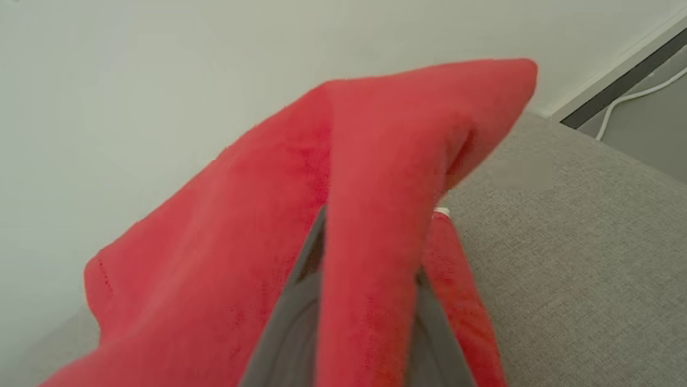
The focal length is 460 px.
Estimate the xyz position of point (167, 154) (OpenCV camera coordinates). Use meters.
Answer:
(-0.172, -0.038, 0.463)

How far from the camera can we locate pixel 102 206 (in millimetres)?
471

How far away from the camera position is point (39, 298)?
49.9 cm

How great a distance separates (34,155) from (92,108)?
0.228ft

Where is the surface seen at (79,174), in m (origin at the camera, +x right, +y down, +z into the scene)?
(-0.251, -0.018, 0.452)

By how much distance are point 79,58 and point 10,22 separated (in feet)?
0.17

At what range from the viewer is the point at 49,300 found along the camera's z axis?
503 millimetres

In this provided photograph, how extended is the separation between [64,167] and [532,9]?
50.4 cm

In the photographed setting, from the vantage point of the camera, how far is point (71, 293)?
0.50 m

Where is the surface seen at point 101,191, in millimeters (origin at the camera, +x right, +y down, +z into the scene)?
(-237, -2, 464)

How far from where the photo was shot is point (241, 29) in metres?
0.43

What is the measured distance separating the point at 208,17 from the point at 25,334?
39.8cm

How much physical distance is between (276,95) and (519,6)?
278mm

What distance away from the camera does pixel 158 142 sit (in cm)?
45.5

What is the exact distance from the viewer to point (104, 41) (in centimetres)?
40.5

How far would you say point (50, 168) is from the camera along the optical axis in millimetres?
443

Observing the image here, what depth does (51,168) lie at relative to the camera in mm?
443
